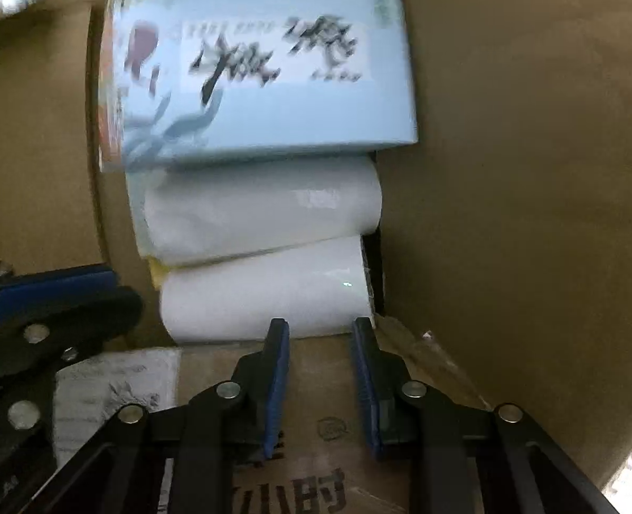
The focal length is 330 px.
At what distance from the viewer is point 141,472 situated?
0.05 metres

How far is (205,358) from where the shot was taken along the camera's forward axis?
0.13 meters

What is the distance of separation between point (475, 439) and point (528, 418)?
1.5cm

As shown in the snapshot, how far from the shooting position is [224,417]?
0.07 metres

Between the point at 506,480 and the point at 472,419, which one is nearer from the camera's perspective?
the point at 506,480

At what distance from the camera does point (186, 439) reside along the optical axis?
0.189ft

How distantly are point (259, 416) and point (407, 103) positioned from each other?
13.8cm

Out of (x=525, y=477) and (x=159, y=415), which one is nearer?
(x=525, y=477)

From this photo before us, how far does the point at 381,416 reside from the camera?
0.232 feet

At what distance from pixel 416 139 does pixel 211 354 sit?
0.443 feet

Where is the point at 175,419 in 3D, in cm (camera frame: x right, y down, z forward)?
(-3.5, 4.1, 6.9)

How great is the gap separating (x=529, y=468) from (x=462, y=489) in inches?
0.71

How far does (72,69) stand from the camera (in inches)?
4.83

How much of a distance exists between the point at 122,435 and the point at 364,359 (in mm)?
71

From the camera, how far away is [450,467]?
0.05 metres

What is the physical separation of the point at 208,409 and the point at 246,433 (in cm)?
1.1

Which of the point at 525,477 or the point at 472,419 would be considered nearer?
the point at 525,477

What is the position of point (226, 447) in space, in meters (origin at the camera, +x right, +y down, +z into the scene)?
(-0.020, 0.043, 0.062)

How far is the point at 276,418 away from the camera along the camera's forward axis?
0.08 m

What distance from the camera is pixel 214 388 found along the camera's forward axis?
7.6cm

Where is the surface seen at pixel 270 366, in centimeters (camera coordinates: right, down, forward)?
(-1.3, 3.2, 9.1)
